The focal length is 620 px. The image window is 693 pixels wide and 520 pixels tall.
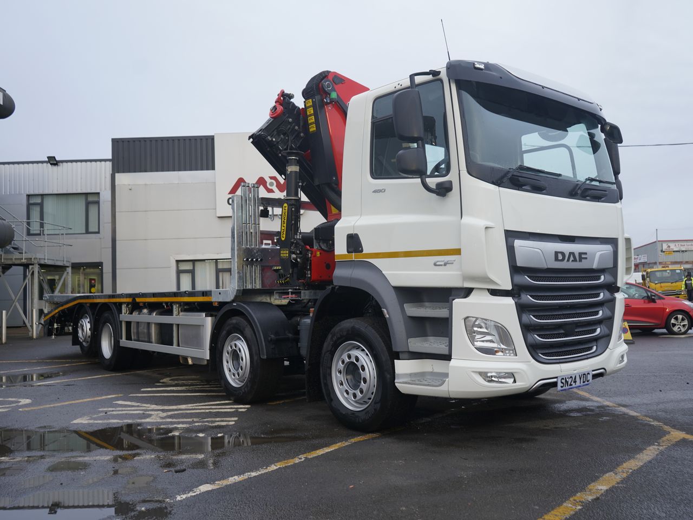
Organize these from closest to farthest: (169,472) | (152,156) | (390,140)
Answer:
(169,472) → (390,140) → (152,156)

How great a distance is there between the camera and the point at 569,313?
527 centimetres

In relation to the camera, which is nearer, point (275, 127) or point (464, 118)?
point (464, 118)

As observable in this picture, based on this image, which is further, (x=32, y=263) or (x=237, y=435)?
(x=32, y=263)

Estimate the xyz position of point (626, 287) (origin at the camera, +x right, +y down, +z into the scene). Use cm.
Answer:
(732, 72, 1616)

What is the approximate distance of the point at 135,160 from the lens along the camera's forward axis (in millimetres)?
24141

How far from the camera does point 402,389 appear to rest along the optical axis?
5129 millimetres

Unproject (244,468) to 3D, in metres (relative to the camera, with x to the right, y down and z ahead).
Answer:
(-0.78, 1.60, 4.75)

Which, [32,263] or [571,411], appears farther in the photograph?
[32,263]

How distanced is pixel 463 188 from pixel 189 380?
6434mm

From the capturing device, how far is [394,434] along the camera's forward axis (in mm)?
5688

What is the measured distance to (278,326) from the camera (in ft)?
22.5

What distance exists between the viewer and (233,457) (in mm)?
5074

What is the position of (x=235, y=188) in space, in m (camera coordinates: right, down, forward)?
(-4.11, -2.63, 22.78)

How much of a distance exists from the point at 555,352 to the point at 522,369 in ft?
1.74

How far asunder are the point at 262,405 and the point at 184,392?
1.75 meters

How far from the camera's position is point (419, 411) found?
6.78m

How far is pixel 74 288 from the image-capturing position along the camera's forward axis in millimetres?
25312

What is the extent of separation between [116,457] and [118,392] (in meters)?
3.61

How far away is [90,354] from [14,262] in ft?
32.5

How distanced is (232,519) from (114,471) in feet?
4.92

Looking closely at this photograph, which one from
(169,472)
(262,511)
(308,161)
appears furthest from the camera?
(308,161)

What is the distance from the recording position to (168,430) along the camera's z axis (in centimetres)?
613
